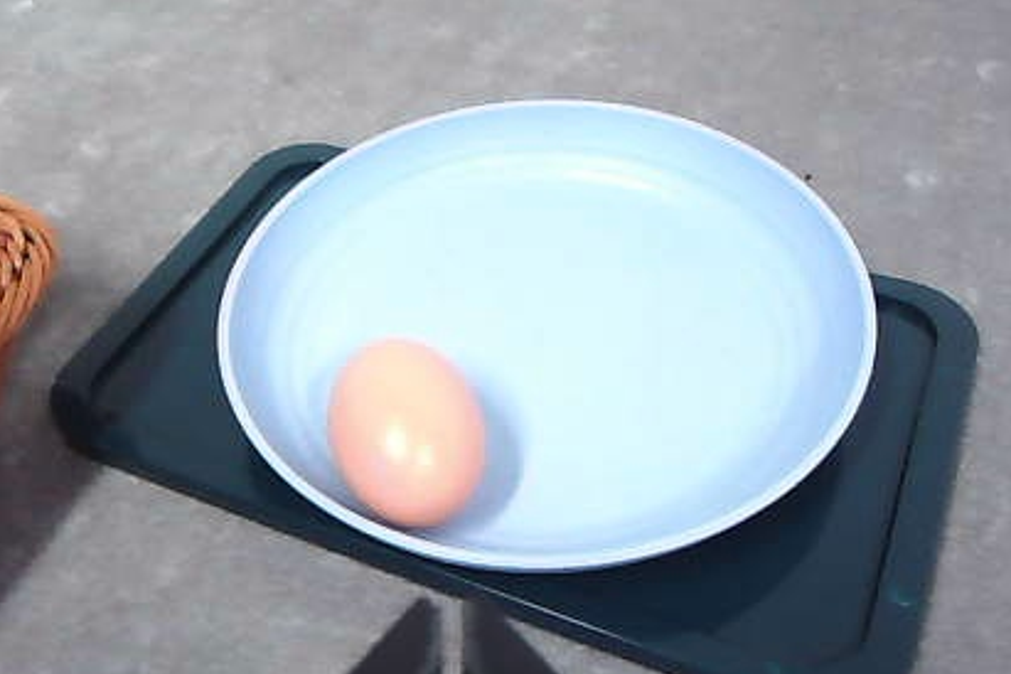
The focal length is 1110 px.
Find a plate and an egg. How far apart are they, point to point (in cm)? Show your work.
Plate: pixel (648, 298), depth ≈ 36.6 cm
Egg: pixel (407, 426), depth ≈ 29.4 cm
Difference across the image ≈ 8.6 cm
Depth difference = 36.6 - 29.4 = 7.2 cm
Straight-line distance = √(difference across the image² + depth difference²) = √(8.6² + 7.2²) = 11.2 cm
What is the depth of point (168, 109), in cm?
47.7
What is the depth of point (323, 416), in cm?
33.9
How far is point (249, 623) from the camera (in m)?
0.30
